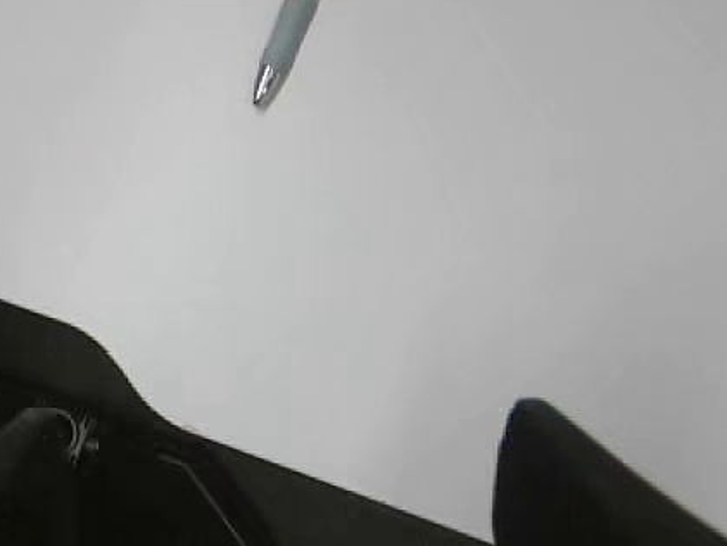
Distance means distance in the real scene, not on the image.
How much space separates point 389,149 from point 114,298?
5.16 inches

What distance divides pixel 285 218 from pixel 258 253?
19mm

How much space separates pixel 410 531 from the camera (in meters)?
1.02

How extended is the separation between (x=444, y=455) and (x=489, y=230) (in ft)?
0.31

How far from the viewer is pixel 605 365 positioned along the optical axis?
35.3 cm

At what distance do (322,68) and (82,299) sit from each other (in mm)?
141

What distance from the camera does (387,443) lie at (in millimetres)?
343

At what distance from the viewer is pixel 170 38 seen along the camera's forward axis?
0.36 m

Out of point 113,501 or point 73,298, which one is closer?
point 73,298

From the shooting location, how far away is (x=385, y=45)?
36.6 centimetres

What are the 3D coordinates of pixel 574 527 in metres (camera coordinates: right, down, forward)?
(0.023, 0.028, 0.096)

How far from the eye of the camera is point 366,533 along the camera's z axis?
1023 millimetres

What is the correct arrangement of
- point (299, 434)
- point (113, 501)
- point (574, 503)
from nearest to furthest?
point (574, 503), point (299, 434), point (113, 501)

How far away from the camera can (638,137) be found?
36.7 cm

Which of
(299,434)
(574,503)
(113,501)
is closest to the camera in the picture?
(574,503)

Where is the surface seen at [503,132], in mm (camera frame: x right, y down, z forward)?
(58, -59, 364)

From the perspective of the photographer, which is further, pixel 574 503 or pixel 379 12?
pixel 379 12

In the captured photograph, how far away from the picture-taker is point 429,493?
0.34 m

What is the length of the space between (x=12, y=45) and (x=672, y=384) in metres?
0.31

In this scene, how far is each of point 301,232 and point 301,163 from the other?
3.0 centimetres

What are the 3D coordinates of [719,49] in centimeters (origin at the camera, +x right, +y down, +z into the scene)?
(14.8, -9.4, 37.4)

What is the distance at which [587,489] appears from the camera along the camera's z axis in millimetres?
94

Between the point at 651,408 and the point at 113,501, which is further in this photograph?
the point at 113,501
